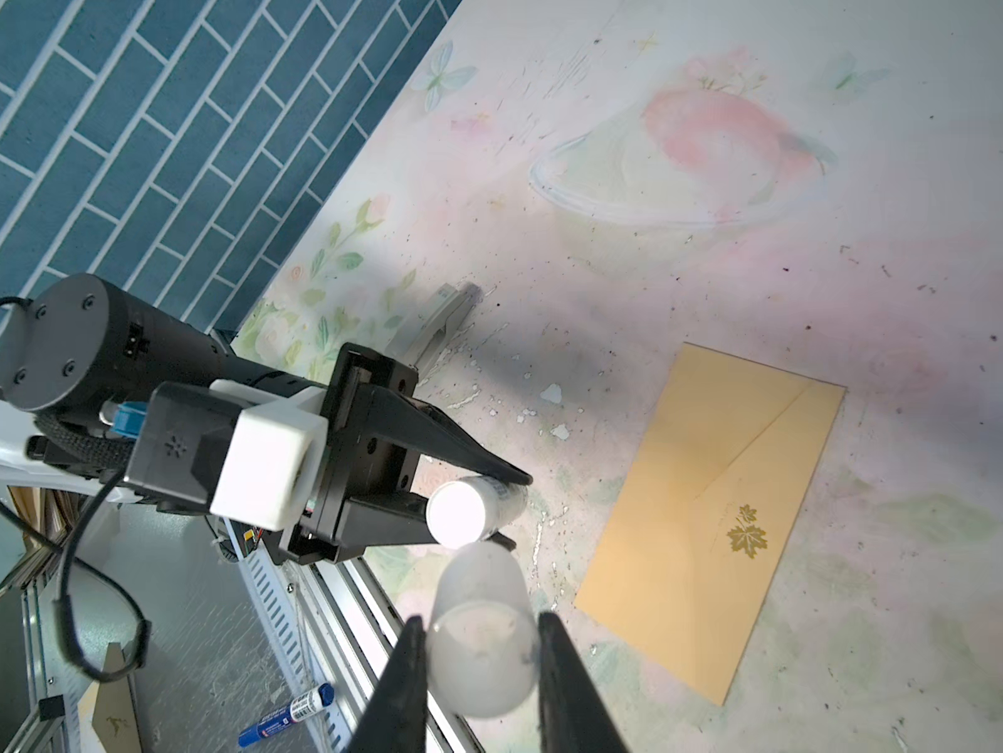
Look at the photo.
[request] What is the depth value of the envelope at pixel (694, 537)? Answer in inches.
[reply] approximately 12 in
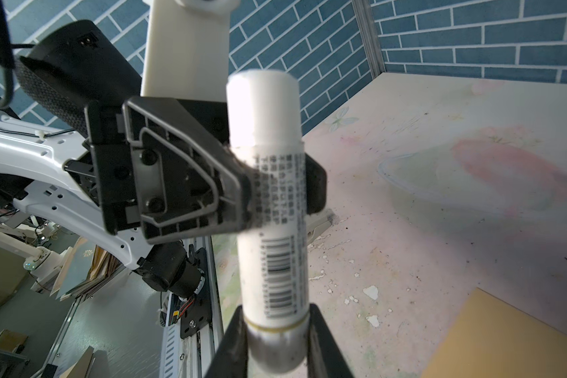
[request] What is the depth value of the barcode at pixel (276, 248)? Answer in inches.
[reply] approximately 3 in
